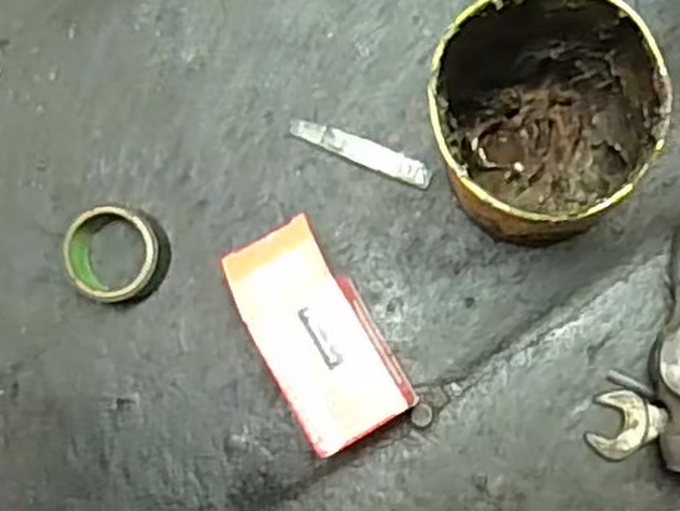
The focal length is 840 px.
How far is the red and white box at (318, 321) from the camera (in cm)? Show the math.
Edges: (262, 236), (372, 434)
Real size ~ 9.5 cm
Size in pixels = sqrt((372 - 262)**2 + (434 - 236)**2) = 227 px
Depth = focal length * real size / size in pixels = 840 * 9.5 / 227 = 35.2 cm
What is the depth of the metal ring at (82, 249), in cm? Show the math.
Edges: (112, 205), (112, 306)
Real size ~ 4.4 cm
Size in pixels = 306 - 205 = 101 px
Depth = focal length * real size / size in pixels = 840 * 4.4 / 101 = 36.6 cm
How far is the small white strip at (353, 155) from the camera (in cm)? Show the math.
Edges: (290, 123), (431, 179)
Real size ~ 6.7 cm
Size in pixels = sqrt((431 - 290)**2 + (179 - 123)**2) = 152 px
Depth = focal length * real size / size in pixels = 840 * 6.7 / 152 = 37.0 cm
